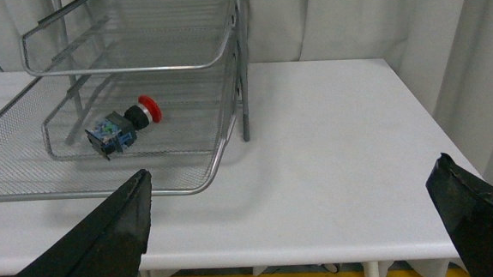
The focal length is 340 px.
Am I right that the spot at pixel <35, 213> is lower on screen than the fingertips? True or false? True.
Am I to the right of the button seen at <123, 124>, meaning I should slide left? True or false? True.
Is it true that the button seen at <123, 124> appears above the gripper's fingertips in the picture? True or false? True.
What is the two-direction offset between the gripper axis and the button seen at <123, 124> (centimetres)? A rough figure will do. The gripper should go 15 centimetres to the left and 15 centimetres down.
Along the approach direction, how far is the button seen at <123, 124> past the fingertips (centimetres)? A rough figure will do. 23 centimetres more.
